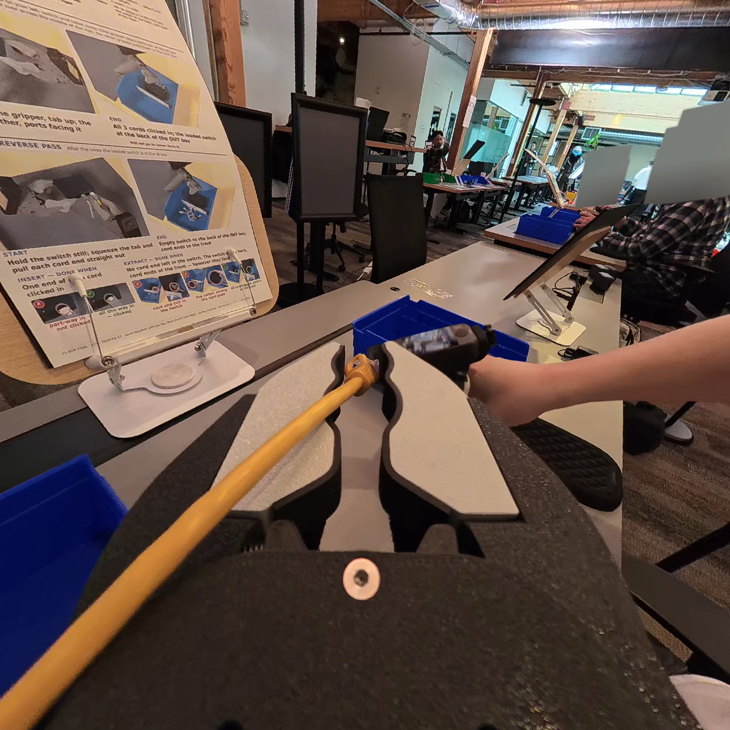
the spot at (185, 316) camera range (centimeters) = 40
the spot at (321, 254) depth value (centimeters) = 113
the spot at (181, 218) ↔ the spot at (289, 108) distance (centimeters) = 607
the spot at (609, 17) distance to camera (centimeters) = 400
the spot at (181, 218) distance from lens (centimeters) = 39
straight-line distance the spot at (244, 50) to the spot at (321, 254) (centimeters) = 499
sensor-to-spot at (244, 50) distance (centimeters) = 407
